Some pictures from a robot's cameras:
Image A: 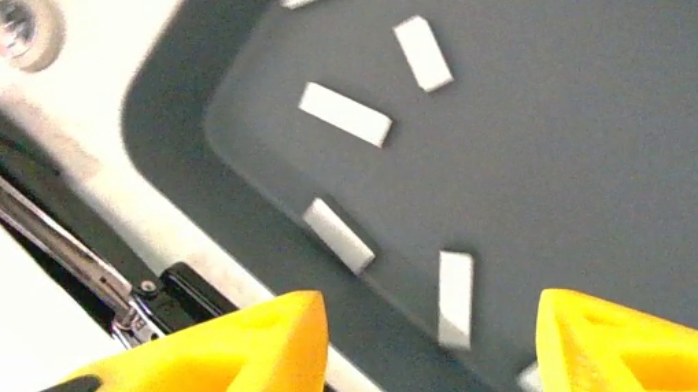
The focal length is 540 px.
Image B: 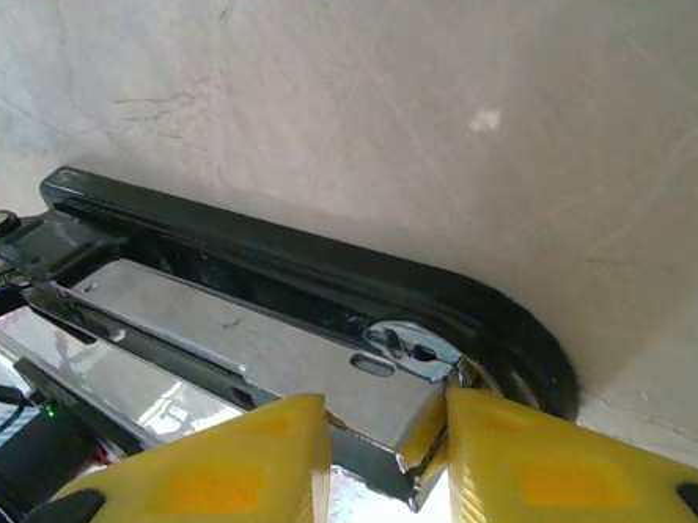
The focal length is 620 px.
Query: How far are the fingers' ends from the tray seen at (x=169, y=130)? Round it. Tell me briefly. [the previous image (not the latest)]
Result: The straight-line distance between the gripper tips and the tray seen at (x=169, y=130) is 7 inches.
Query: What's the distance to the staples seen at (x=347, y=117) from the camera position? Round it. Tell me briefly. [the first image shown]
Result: The z-distance from the camera to the staples seen at (x=347, y=117) is 8 inches.
